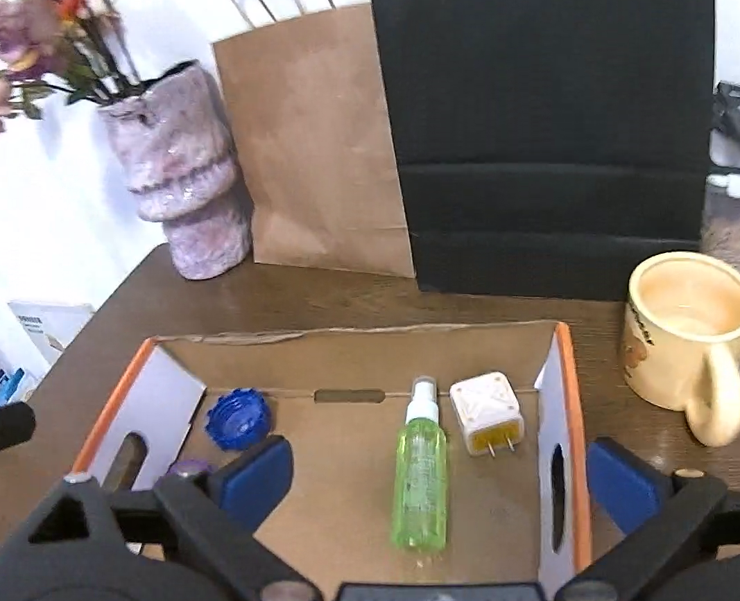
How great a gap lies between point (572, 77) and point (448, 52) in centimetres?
9.3

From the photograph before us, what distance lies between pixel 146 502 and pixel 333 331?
28.6cm

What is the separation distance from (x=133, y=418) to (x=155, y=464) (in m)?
0.040

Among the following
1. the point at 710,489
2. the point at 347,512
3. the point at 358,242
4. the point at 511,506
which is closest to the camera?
the point at 710,489

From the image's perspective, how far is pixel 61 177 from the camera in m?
0.759

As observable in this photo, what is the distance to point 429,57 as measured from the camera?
357mm

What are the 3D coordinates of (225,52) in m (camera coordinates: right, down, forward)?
(-0.159, -0.259, 0.485)

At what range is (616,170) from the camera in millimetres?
351

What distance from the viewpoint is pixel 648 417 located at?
12.58 inches

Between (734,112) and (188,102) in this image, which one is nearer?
(734,112)

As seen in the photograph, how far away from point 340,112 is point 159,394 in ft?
0.955

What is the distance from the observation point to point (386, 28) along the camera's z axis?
35.4 centimetres

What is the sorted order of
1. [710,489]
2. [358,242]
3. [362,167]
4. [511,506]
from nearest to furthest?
1. [710,489]
2. [511,506]
3. [362,167]
4. [358,242]

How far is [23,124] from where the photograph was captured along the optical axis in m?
0.710

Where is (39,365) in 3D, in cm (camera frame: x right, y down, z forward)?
(-100.6, 17.9, 131.7)

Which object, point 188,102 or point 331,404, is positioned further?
point 188,102

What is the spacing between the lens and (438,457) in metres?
0.314

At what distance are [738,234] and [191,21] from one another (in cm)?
60.1

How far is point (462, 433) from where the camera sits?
333 mm

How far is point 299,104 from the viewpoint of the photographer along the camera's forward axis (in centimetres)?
46.9

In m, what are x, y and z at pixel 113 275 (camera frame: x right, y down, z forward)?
(-0.481, -0.050, 0.879)

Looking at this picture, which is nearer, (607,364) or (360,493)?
(360,493)

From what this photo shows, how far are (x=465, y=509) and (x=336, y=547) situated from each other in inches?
3.44
